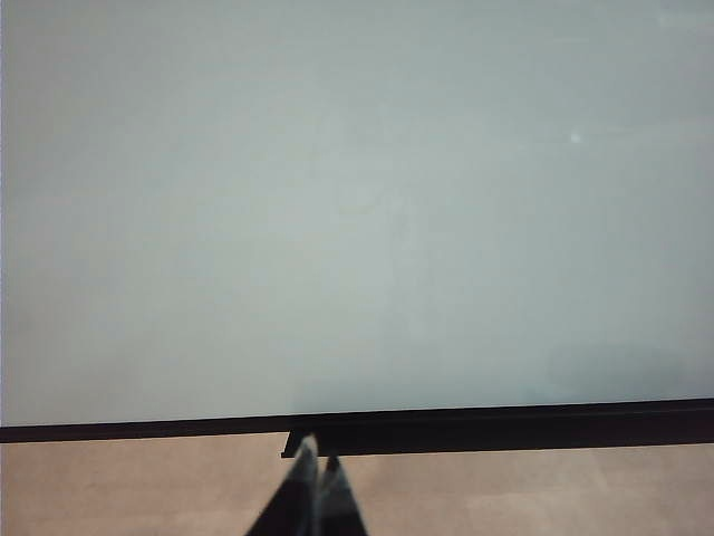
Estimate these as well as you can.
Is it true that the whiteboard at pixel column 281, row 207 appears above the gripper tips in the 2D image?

yes

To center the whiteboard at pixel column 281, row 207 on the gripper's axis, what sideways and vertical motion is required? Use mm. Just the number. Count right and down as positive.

[-64, 78]

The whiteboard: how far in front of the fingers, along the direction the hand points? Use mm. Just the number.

326

